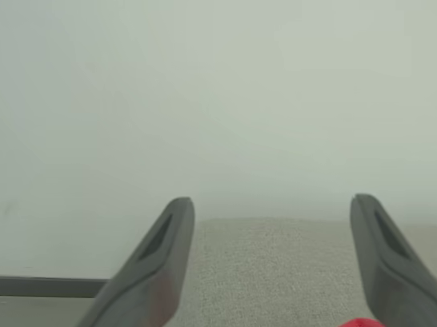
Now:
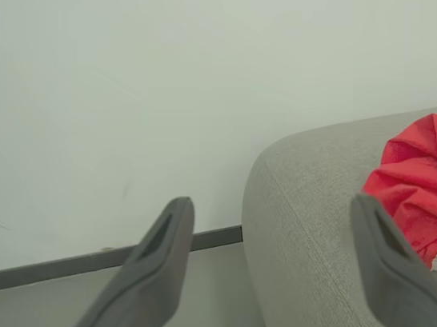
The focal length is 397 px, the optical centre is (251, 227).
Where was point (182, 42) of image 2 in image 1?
[116, 60]
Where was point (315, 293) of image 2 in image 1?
out of view
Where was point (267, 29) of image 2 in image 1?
[227, 75]
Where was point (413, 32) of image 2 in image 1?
[399, 124]
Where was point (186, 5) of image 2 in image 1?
[127, 17]
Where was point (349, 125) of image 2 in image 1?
[286, 235]
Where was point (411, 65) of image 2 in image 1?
[388, 159]
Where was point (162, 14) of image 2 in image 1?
[95, 19]
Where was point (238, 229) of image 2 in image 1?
hidden
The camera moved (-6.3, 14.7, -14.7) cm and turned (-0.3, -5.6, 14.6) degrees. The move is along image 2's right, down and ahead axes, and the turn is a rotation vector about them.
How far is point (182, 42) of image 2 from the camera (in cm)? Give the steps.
Same point in image 1: (116, 60)
Lens distortion: small
Without the rotation = (116, 60) rotated by (0.3, 5.6, -14.6) degrees = (121, 96)
Parallax in x = 121 - 182 = -61 px
Pixels from centre = 121 - 251 = -130 px
Depth = (focal length * move right - pixels from centre * move ahead) / parallax = (397 * (-6.3) - (-130) * (-14.7)) / (-61) = (-2501.1 - 1911) / (-61) = -4412.1 / (-61) = 72.3 cm
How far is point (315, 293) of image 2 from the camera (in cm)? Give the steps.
Same point in image 1: out of view, so can't triangulate
Depth by eye ≈ 39.0 cm
